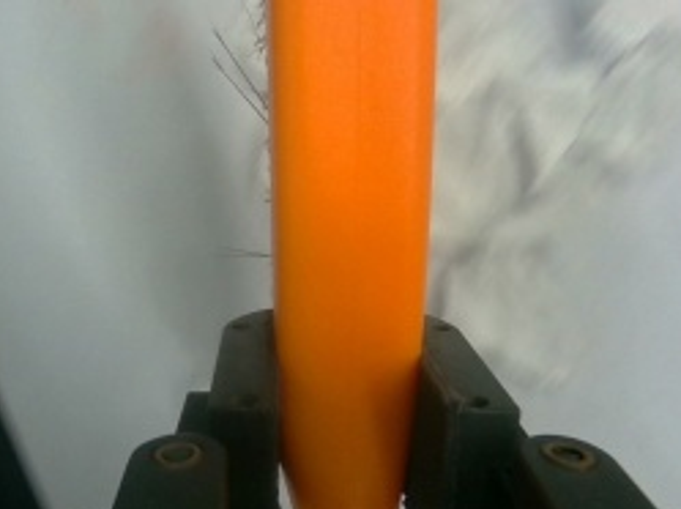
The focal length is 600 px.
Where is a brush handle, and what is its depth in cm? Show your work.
Position in the image: (348, 275)
Edge pixels: (274, 328), (422, 328)
Size in pixels = 422 − 274 = 148 px
Actual size ≈ 2.2 cm
Depth = focal length × actual size / size in pixels = 600 × 2.2 / 148 = 8.9 cm
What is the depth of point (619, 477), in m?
0.07
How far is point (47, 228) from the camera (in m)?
0.21
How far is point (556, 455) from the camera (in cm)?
7.2
